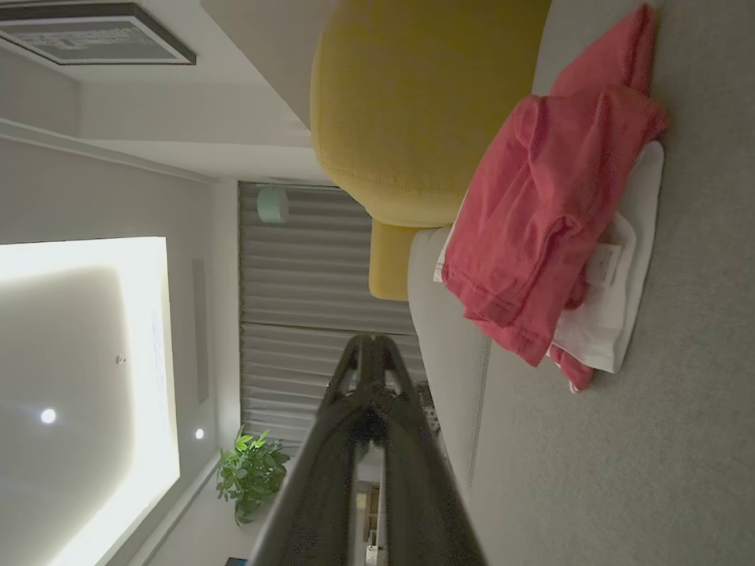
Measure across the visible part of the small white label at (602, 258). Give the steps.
True size: about 2.3 cm
Edge pixels: (596, 284), (607, 243)
Size in the image = sqrt((607 - 596)^2 + (284 - 243)^2) = 42 px
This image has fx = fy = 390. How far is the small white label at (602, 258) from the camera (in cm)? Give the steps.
Distance = focal length * true size / size in the image = 390 * 2.3 / 42 = 21.4 cm
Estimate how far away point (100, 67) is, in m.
1.561
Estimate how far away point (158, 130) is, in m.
1.804
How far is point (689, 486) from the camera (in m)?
0.164
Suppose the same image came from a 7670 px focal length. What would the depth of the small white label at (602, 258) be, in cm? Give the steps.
Distance = focal length * true size / size in the image = 7670 * 2.3 / 42 = 420.0 cm
